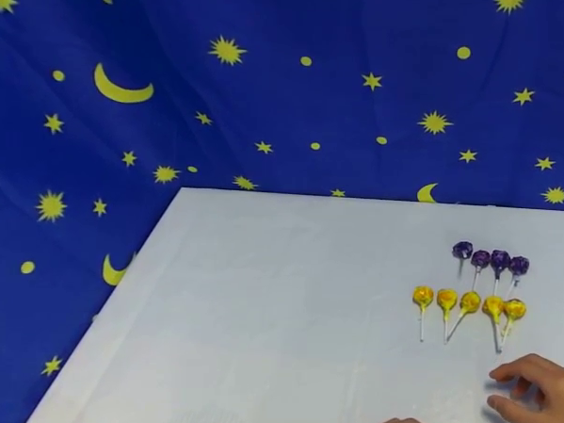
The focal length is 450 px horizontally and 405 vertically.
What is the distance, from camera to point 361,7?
1.562 ft

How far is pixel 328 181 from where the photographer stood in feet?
2.38

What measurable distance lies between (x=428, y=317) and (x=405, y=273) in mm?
82

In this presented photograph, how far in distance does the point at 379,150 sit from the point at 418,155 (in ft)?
0.18

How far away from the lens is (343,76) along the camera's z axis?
552 millimetres

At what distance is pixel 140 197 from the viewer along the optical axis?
77.5 centimetres

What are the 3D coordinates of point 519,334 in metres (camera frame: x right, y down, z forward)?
(0.293, 0.172, 0.500)

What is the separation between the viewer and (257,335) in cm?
61.0

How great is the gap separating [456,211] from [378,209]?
129 millimetres

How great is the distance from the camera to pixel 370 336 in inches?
22.05

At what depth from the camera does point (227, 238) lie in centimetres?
74.3

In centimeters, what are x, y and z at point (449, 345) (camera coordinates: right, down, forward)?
(20.5, 18.7, 52.0)

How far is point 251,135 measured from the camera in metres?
0.68

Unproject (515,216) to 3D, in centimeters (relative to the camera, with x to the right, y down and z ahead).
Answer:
(36.1, 0.6, 63.7)

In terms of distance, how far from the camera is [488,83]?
50.2 centimetres

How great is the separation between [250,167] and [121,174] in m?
0.18

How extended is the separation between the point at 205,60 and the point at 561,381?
0.56 metres
